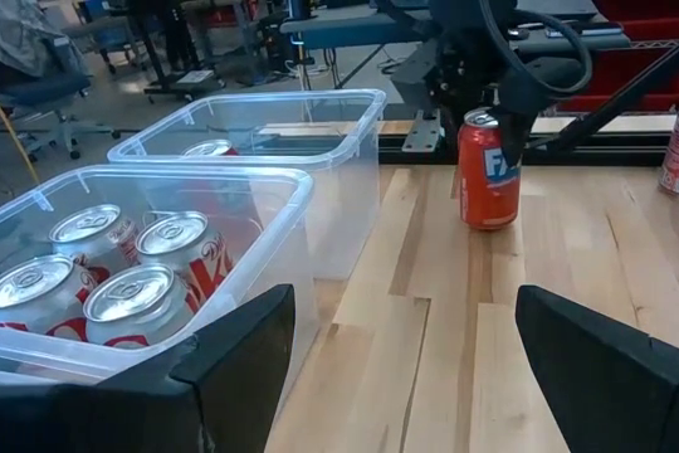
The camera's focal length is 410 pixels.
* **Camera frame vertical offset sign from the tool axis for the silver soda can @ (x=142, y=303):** down
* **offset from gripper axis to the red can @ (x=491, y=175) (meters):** right by 0.111, then down by 0.033
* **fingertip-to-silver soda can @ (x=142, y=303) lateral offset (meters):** left by 0.150
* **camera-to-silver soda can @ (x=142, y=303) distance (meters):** 0.248
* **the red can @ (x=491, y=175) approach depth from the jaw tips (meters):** 0.311
